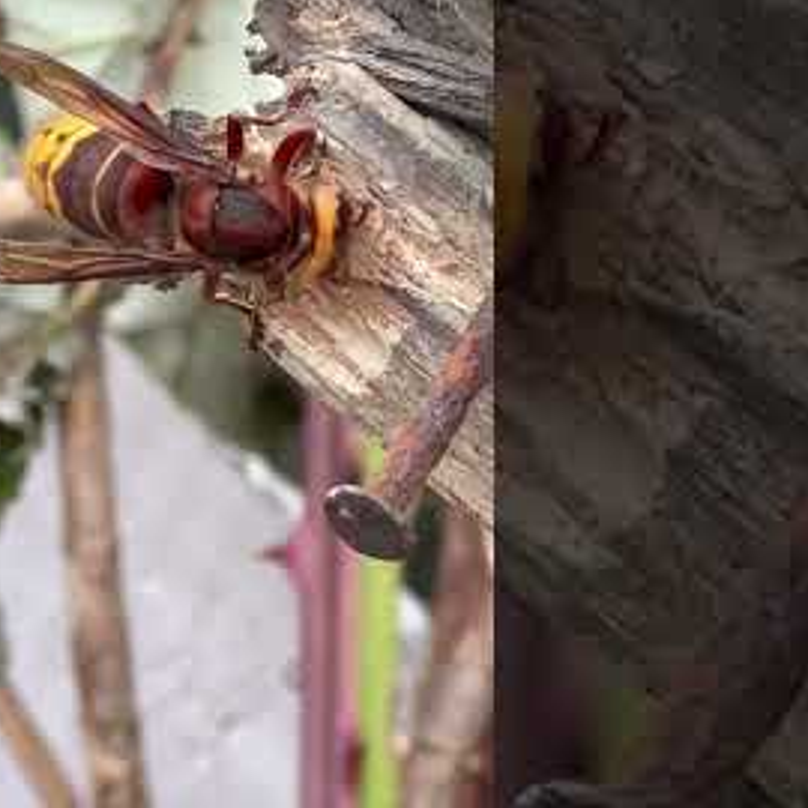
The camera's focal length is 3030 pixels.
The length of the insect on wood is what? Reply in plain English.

2.5 centimeters or so.

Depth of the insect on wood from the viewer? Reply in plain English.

23.4 centimeters, roughly.

